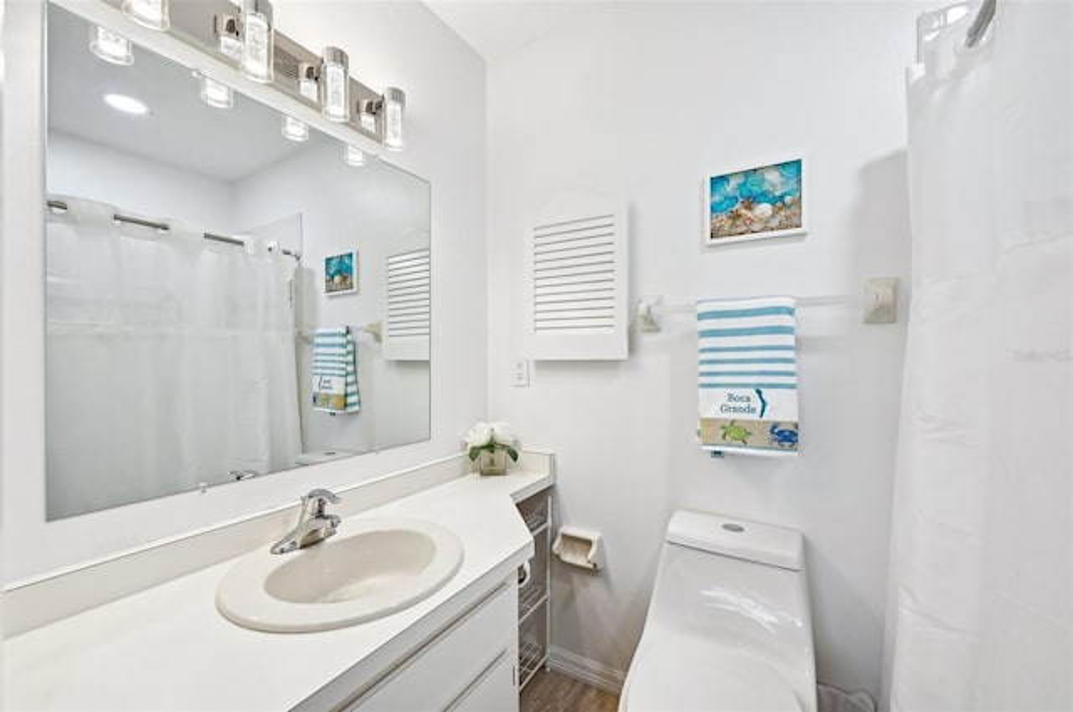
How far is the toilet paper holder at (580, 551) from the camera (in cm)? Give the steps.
Edges: (552, 546), (602, 546)
Physical span ≈ 18.0 cm
Span in the image = 602 − 552 = 50 px
Focal length ≈ 480 px
Distance from the camera = focal length × physical span ÷ span in the image = 480 × 18.0 ÷ 50 = 172.8 cm
